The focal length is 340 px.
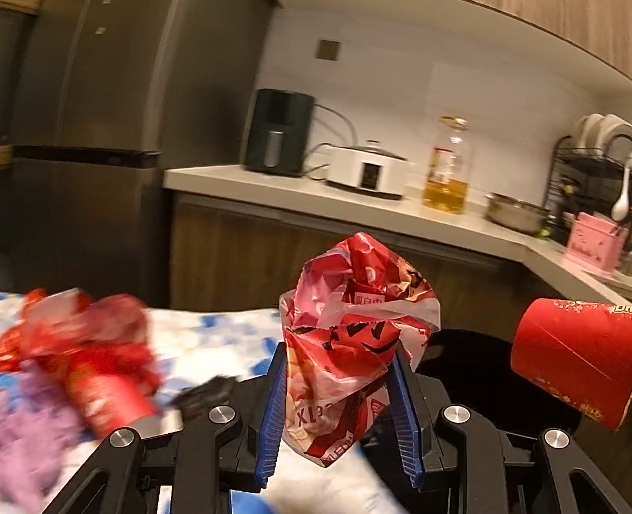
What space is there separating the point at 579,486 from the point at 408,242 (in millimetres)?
806

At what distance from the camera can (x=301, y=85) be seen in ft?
4.155

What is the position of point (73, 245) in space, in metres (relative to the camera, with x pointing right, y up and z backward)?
(-0.729, 0.042, -0.829)

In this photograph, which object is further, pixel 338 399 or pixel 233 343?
pixel 233 343

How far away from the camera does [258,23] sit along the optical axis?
1090 millimetres

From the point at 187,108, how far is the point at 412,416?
99.4 centimetres

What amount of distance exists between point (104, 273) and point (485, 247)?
1.036m

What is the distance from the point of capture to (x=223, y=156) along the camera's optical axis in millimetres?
1182

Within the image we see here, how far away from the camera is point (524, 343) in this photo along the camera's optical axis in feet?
0.530

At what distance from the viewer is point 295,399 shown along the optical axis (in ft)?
0.365

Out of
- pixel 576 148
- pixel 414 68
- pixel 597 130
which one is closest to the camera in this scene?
pixel 597 130

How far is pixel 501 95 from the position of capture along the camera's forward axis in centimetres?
114.4

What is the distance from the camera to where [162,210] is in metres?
0.872

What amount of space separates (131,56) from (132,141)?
0.757ft

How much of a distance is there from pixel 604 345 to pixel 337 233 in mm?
743

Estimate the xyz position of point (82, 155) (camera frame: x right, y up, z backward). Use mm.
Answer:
(-651, 282, -748)

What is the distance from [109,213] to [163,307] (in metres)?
0.344

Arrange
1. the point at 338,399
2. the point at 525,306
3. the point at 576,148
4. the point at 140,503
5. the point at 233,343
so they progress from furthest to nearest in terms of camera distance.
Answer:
1. the point at 576,148
2. the point at 525,306
3. the point at 233,343
4. the point at 338,399
5. the point at 140,503

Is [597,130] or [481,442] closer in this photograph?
[481,442]

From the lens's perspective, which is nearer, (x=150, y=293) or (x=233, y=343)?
(x=233, y=343)

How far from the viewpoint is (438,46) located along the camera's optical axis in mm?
1135

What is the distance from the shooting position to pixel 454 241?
787mm

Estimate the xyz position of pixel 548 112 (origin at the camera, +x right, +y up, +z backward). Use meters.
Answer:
(0.987, 0.639, -1.118)
